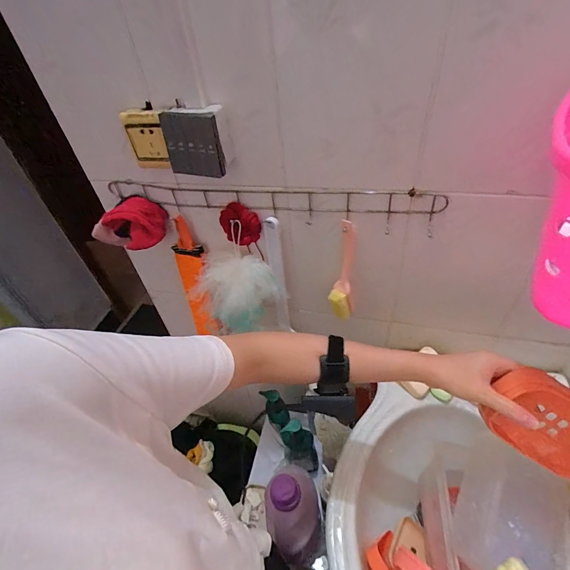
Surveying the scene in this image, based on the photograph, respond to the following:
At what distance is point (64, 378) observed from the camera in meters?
0.206

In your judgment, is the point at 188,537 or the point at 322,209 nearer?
the point at 188,537

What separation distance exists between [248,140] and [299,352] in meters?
0.322

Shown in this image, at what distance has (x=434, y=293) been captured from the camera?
604mm

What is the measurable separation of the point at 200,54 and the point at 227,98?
27.0cm

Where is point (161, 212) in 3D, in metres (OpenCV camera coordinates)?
(-0.232, -0.136, 0.622)

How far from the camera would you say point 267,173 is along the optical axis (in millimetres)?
531

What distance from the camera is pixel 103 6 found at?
509 millimetres

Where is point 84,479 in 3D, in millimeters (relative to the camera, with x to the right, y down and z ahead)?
(-120, 116, 197)

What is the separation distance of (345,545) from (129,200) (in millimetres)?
675

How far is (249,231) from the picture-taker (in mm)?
592

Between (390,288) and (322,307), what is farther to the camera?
(322,307)

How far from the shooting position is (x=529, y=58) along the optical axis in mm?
354

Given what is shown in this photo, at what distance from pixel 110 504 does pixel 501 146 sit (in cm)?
53.3

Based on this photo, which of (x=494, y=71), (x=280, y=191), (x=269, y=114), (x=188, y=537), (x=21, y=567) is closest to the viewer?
(x=21, y=567)

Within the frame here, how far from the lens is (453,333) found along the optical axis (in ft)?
2.174

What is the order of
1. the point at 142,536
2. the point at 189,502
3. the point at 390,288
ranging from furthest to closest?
the point at 390,288 > the point at 189,502 > the point at 142,536

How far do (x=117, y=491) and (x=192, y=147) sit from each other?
423 millimetres

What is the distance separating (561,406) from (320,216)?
0.406m

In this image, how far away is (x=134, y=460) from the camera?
231 mm

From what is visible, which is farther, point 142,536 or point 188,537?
point 188,537

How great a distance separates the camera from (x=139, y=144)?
1.723ft

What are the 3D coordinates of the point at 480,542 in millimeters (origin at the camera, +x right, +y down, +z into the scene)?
(251, 331, 426)
